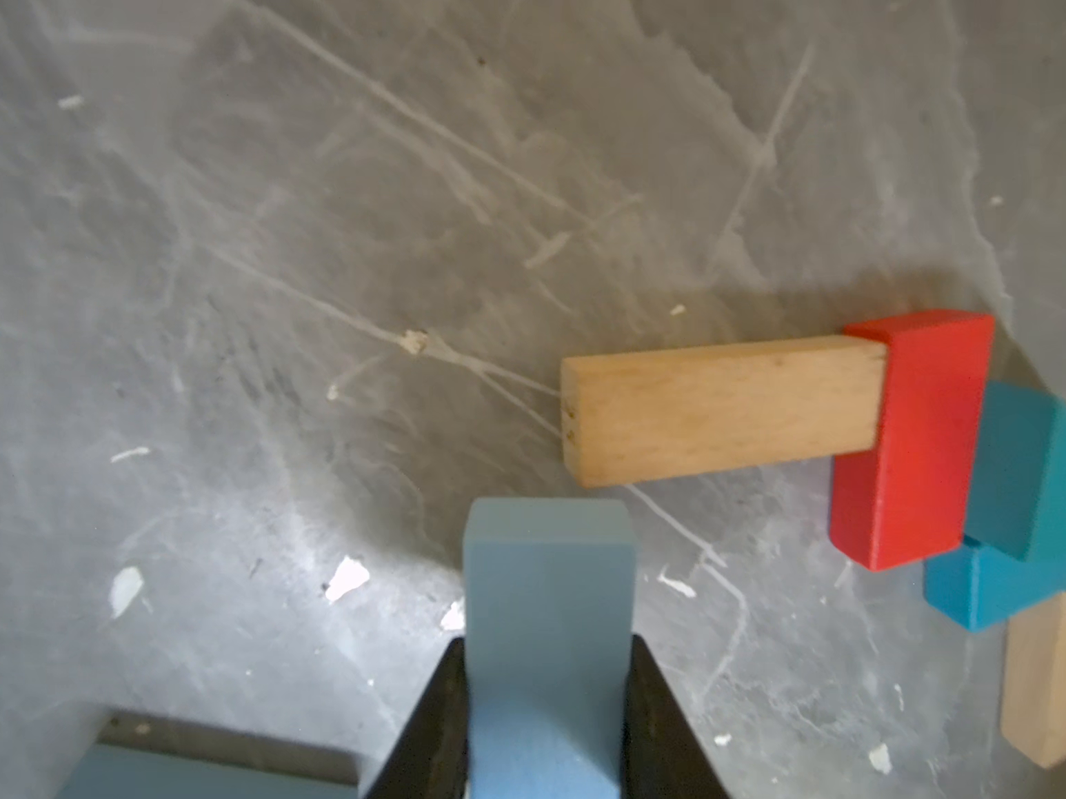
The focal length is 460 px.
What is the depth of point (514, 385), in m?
0.103
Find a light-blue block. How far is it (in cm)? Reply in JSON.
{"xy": [548, 553], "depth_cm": 7.3}
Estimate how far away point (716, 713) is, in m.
0.142
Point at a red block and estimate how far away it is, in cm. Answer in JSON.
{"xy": [902, 484], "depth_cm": 11.6}
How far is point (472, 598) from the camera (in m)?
0.075
